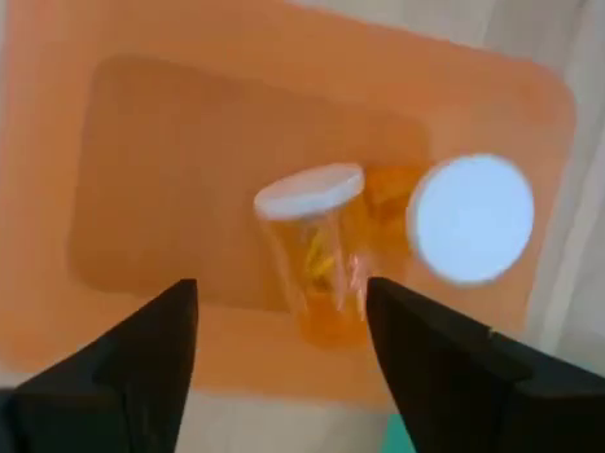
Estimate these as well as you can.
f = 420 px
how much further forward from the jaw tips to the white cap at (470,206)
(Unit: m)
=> Approx. 0.031 m.
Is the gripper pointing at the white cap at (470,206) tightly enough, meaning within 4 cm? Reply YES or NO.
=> NO.
